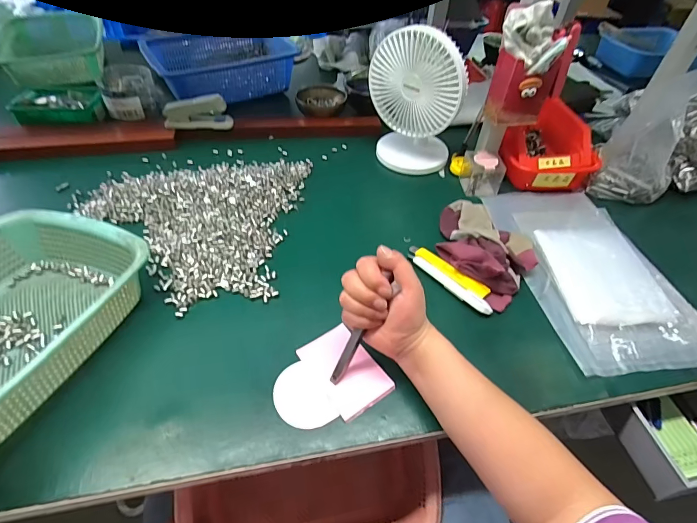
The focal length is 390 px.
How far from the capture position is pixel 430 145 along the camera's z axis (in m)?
0.788

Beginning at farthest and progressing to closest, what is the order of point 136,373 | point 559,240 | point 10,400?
point 559,240 → point 136,373 → point 10,400

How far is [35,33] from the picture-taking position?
3.430 feet

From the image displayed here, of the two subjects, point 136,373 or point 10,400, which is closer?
point 10,400

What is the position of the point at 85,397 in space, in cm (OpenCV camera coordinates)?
(-26.8, 13.9, 39.7)

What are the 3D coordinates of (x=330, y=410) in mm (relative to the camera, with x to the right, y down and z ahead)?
(-19, 154, 403)

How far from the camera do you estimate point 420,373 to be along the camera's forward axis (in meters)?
0.388

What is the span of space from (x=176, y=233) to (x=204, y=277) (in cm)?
10.6

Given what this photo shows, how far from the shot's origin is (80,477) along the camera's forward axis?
1.156ft

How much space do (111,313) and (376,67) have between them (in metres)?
0.550

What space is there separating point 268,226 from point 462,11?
0.871 meters

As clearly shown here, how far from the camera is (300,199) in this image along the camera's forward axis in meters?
0.662

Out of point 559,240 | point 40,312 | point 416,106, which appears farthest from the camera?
point 416,106

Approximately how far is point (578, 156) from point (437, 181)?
253mm

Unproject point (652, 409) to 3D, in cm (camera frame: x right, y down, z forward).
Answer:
(38.5, 18.7, 49.2)

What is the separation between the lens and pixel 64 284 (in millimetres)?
503

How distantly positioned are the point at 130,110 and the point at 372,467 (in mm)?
779

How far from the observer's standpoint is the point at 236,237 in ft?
1.854

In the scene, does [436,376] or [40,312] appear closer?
[436,376]

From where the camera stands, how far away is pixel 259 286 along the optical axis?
0.515 metres

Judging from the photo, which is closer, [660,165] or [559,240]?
[559,240]

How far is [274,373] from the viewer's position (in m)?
0.432

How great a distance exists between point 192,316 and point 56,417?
0.161m
